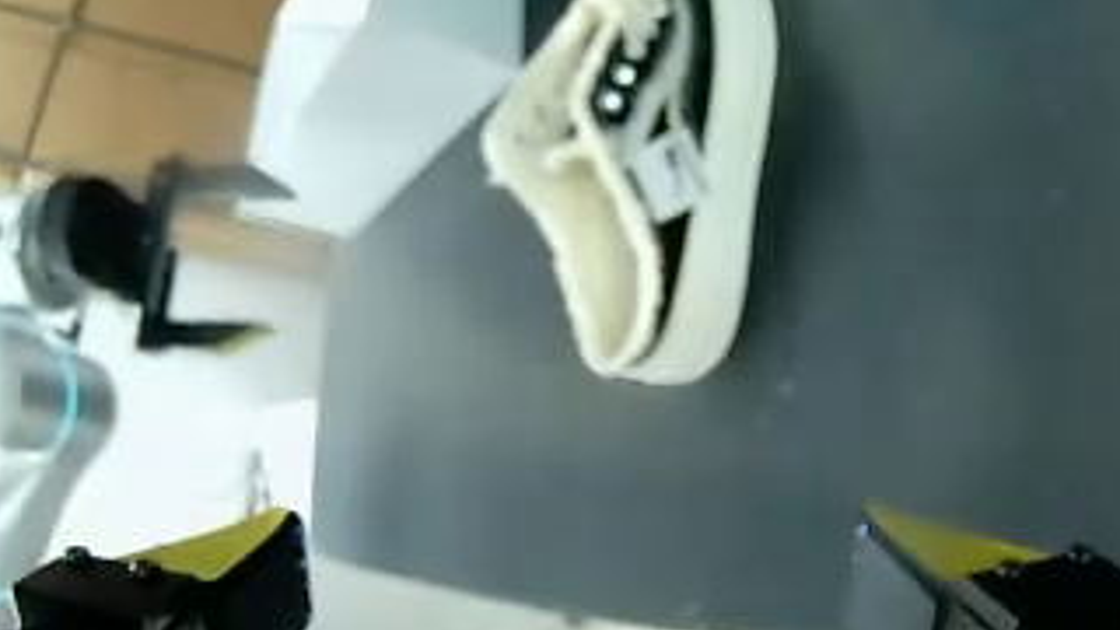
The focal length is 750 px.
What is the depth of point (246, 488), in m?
1.451
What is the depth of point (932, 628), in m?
0.080
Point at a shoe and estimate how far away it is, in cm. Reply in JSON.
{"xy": [649, 148], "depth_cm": 33.0}
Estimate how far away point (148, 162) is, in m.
1.364
